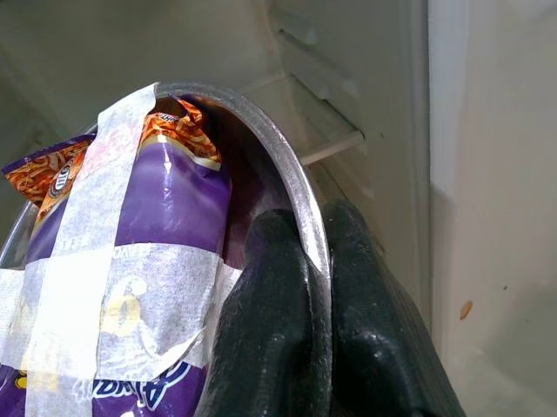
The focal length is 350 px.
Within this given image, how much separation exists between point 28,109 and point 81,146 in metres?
0.405

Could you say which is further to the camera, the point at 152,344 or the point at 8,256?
the point at 8,256

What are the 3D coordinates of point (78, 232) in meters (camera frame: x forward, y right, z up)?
(0.108, -0.062, -0.009)

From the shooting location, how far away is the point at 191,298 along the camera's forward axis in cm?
9.2

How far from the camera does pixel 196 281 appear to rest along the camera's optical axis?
0.310 ft

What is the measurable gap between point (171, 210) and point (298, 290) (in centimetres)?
5.2

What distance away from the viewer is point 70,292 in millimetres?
100

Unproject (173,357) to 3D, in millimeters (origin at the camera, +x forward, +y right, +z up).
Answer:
(87, -26, -39)

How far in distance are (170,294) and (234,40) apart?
17.58 inches

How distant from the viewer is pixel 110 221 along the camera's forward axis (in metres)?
0.102

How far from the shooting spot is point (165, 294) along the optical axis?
91 millimetres

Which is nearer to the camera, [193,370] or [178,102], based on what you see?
[193,370]

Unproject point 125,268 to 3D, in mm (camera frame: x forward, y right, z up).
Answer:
(95, -42, -18)

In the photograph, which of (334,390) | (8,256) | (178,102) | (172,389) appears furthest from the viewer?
(8,256)

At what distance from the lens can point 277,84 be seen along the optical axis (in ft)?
1.678

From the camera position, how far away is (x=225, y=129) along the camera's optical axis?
123mm

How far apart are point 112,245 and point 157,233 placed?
1.4 centimetres

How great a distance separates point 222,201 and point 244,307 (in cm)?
5.1

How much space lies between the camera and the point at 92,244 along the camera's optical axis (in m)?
0.103

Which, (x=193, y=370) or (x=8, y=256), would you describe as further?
(x=8, y=256)

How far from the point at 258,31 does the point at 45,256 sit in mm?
431

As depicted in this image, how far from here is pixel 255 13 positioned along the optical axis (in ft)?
1.475

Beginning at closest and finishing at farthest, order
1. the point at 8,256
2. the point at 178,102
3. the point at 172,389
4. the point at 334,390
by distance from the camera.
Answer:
the point at 334,390 < the point at 172,389 < the point at 178,102 < the point at 8,256
